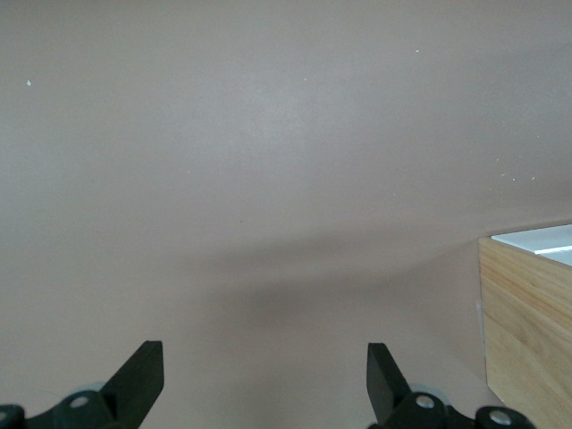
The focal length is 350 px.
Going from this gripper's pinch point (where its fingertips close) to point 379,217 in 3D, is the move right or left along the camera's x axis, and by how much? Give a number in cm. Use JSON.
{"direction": "right", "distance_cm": 15.2}

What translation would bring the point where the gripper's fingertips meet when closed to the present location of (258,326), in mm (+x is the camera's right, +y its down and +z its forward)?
(-39, 116, 406)

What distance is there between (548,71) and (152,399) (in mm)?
640

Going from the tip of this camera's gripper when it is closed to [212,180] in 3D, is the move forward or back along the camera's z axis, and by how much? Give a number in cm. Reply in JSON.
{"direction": "forward", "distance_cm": 36.6}

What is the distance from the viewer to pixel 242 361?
58.0 cm

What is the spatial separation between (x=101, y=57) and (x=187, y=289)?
370mm

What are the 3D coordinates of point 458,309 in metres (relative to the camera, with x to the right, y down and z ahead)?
(0.279, 0.150, 0.567)

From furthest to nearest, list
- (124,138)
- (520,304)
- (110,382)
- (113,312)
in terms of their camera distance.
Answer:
1. (113,312)
2. (124,138)
3. (520,304)
4. (110,382)

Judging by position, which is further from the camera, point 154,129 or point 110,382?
point 154,129

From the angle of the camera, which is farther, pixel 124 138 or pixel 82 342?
pixel 82 342

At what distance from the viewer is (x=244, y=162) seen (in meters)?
0.526

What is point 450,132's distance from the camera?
20.46 inches

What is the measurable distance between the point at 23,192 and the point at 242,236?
1.134 ft

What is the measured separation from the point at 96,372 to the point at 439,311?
0.583m

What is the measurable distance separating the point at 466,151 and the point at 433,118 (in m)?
0.074

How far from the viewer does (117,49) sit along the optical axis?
0.500 metres

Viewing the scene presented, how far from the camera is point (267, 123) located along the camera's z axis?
0.517 m

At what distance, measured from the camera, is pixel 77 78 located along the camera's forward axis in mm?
506

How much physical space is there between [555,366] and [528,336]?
4.7 centimetres

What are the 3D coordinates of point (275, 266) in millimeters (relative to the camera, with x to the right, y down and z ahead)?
(-21, 77, 554)

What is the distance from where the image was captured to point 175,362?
1.897 feet

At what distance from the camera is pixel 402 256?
0.552m

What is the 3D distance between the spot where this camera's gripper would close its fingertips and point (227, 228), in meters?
0.391

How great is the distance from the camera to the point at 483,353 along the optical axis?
1.901 ft

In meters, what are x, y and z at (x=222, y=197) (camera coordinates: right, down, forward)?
(-0.103, -0.032, 0.535)

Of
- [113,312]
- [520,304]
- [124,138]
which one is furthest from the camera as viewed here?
[113,312]
